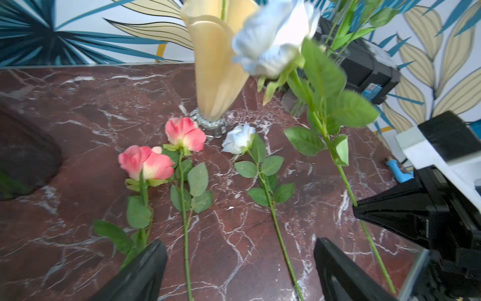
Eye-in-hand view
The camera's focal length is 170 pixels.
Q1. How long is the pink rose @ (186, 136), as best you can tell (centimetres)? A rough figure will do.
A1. 8

